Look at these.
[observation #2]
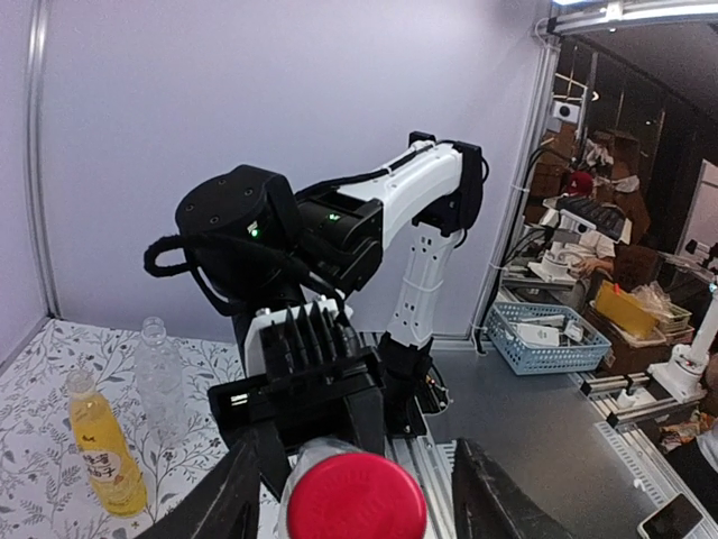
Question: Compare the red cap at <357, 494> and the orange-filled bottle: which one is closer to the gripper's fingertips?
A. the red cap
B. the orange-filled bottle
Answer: A

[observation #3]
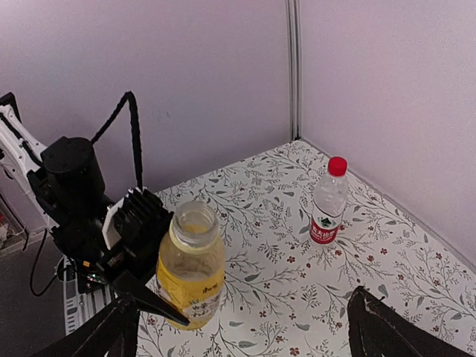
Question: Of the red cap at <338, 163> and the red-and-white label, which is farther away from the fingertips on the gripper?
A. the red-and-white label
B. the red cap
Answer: A

